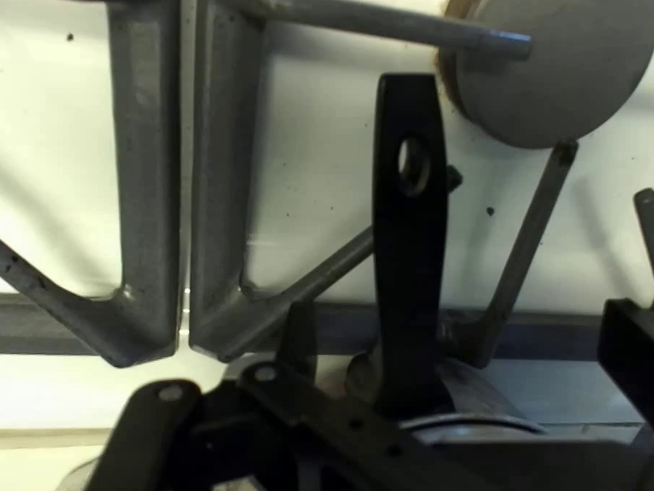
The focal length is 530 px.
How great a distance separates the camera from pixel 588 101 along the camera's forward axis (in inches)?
6.93

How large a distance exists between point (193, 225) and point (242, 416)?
8.9 centimetres

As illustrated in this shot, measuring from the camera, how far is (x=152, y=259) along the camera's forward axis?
0.612 feet

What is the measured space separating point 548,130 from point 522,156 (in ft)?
0.120

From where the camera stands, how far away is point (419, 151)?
135mm

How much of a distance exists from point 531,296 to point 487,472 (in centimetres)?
17.1

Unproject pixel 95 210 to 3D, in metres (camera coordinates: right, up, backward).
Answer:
(-0.087, 0.013, -0.208)

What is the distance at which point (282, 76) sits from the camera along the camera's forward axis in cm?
19.3

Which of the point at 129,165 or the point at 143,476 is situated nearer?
the point at 143,476

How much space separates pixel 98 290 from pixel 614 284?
230 mm

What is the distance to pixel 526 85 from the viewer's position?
0.562 feet

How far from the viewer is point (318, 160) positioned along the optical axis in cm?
21.0

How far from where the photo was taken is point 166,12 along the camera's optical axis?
14.7 cm

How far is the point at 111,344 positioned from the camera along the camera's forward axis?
0.178 m

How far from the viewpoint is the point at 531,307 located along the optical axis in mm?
244

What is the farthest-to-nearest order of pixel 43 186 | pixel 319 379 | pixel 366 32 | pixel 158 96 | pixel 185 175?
pixel 319 379, pixel 43 186, pixel 185 175, pixel 158 96, pixel 366 32

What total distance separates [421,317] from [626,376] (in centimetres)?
5.8

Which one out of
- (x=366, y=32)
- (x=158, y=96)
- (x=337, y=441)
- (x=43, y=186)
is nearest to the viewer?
(x=337, y=441)

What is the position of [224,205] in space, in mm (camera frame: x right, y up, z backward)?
(-34, 13, -179)

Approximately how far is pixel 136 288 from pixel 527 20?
6.15 inches

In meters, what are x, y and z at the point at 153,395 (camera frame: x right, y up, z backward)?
(-0.034, -0.030, -0.108)

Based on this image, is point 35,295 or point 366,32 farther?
point 35,295

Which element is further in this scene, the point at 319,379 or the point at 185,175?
the point at 319,379
